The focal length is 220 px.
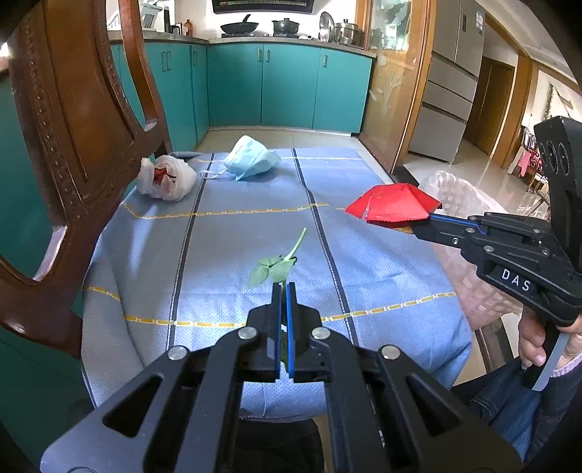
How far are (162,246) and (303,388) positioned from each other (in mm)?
222

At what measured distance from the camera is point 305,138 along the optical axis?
1615 millimetres

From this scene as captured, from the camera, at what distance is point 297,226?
0.281 meters

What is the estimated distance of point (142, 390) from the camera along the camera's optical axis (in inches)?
1.82

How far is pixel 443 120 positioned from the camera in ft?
4.671

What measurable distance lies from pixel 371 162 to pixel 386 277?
1.429 meters

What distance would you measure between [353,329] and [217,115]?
1832 mm

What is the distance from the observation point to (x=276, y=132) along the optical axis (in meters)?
1.662

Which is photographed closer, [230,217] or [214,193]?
[230,217]

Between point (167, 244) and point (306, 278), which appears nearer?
point (306, 278)

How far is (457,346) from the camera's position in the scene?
0.163 m

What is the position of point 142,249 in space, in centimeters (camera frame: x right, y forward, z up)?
(-17.7, 24.3, -1.9)

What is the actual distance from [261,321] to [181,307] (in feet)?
0.470

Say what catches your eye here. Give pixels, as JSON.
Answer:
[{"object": "green leafy sprig", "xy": [278, 264]}]

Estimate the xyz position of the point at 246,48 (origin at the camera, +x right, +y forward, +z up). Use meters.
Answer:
(-0.259, 1.200, 1.360)

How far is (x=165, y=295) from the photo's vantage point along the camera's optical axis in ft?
0.661

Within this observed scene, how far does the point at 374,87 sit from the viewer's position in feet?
4.523

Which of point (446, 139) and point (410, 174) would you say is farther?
point (446, 139)
